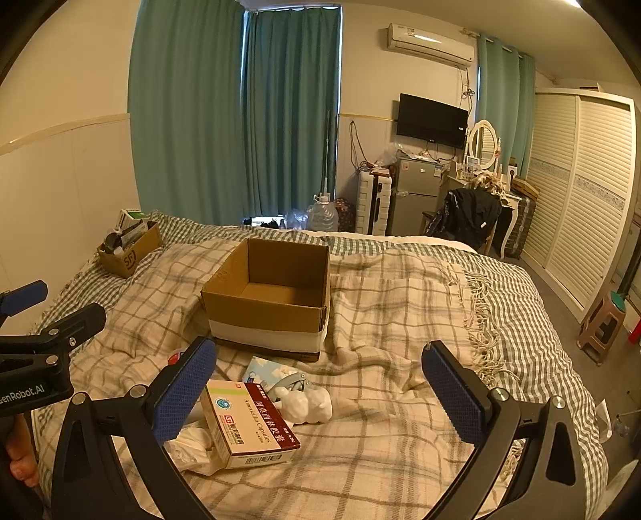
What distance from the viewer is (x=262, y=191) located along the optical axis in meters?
2.461

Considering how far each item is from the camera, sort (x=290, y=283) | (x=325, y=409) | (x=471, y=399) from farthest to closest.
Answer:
(x=290, y=283) > (x=325, y=409) > (x=471, y=399)

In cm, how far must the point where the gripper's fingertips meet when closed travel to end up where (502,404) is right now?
9.5

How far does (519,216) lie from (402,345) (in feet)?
8.384

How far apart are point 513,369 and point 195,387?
51.7 centimetres

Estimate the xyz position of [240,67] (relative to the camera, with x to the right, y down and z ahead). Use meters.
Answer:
(-0.769, -1.951, 1.715)

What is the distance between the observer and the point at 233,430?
0.184 metres

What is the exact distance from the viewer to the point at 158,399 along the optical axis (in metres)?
0.058

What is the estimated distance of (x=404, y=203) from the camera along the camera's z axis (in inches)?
80.62

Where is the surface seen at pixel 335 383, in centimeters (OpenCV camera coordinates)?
(2.3, 17.2, 34.3)

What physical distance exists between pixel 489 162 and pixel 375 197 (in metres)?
1.414

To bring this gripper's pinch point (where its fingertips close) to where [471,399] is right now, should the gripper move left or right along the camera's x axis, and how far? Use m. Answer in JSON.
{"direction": "right", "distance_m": 0.049}

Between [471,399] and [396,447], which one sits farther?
[396,447]

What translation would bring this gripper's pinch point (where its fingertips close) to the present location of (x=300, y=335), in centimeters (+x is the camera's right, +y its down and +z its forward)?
(-2.9, 6.2, 22.3)

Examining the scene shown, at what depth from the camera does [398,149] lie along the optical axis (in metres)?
2.133

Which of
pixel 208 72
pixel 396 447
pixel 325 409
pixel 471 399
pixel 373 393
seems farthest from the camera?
pixel 208 72

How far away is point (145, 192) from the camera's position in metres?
0.981

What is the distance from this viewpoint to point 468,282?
556 mm

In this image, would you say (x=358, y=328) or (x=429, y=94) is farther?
(x=429, y=94)

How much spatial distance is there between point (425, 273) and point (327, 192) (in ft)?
6.722

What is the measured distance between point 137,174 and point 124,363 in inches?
39.72

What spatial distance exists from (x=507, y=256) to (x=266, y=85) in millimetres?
3112

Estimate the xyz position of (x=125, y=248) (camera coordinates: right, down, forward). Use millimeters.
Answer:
(-620, -64, 607)

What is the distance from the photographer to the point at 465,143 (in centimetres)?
197.4

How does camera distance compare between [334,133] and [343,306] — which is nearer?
[343,306]

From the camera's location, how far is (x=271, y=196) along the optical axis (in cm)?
250.5

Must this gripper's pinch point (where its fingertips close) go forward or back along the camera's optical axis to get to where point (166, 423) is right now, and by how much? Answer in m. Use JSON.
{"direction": "back", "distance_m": 0.072}
